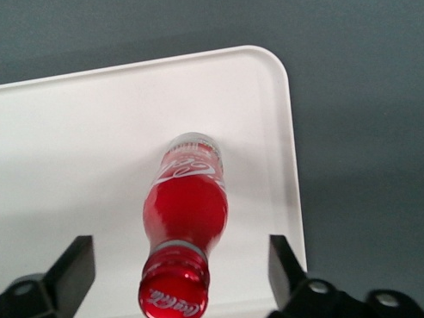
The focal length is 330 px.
Q: What's the fingertip-to-target distance if the target is the tray at pixel (48,173)?
Options: 88 cm | 21 cm | 10 cm | 43 cm
A: 21 cm
